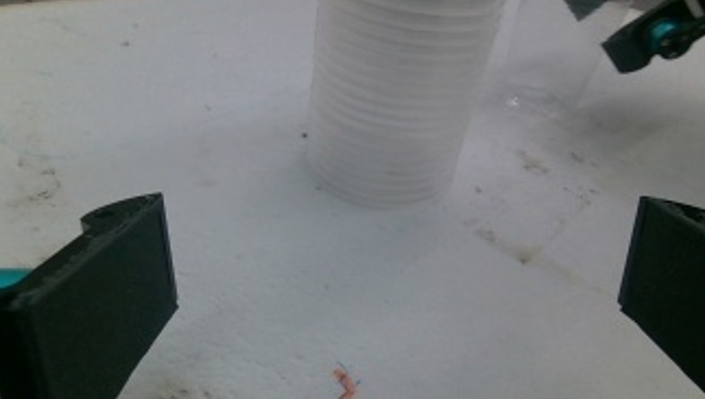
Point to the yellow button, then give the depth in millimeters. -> I can't tell, because I don't see any yellow button.
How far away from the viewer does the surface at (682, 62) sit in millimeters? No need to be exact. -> Looks like 424 mm.
